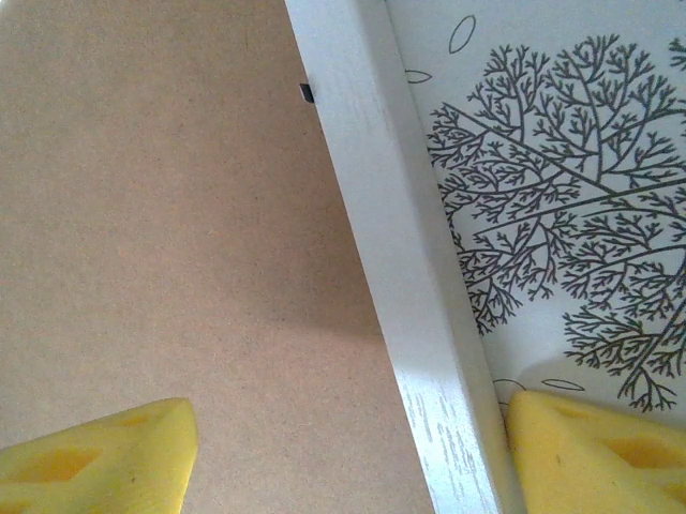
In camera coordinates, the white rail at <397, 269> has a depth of 3.5in.
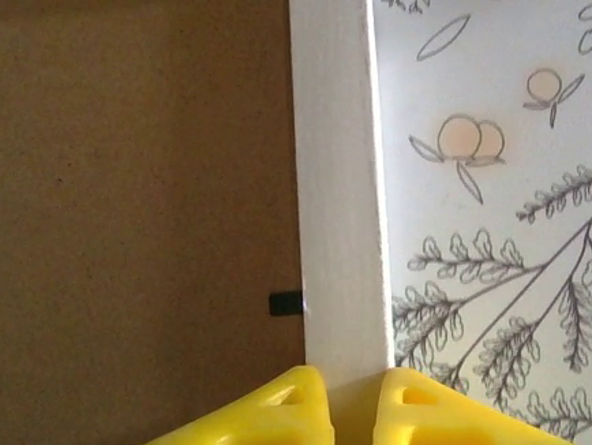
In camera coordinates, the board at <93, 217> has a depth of 4.4in.
